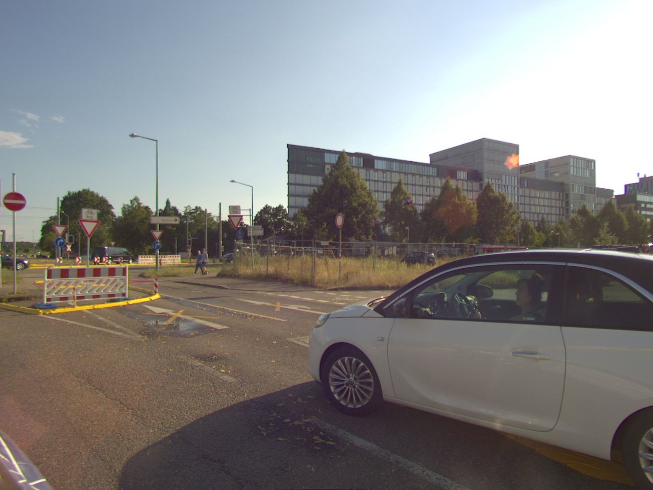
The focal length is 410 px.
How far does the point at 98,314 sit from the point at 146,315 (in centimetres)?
124

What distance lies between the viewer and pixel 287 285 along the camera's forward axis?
18.3 metres

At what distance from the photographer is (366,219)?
52.5 metres

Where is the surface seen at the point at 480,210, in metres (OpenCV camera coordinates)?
(26.22, -5.66, 68.94)

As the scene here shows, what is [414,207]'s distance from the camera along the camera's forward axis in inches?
2331

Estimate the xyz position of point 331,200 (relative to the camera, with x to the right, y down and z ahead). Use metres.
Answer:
(0.68, -5.43, 51.36)

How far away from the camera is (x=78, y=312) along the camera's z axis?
10.6 m

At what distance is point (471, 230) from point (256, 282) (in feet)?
164

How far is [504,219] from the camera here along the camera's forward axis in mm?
67883

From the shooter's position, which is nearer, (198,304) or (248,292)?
(198,304)

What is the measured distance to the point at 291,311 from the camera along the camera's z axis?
10512mm

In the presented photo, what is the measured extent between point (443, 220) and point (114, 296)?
178 feet

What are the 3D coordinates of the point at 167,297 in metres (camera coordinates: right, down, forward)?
(-5.64, 1.82, 14.49)

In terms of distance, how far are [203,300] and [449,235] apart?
54412 mm

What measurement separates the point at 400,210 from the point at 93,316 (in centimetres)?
5159

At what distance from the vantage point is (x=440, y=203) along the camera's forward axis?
2520 inches

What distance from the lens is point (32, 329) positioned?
26.9ft

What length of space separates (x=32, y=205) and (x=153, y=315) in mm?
6734

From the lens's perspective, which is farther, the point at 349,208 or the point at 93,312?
the point at 349,208

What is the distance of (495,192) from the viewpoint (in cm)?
7019

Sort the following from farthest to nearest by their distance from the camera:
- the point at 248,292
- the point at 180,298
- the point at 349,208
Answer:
the point at 349,208
the point at 248,292
the point at 180,298

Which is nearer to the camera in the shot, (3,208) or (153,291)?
(3,208)

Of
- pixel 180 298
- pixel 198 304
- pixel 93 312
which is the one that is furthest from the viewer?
pixel 180 298
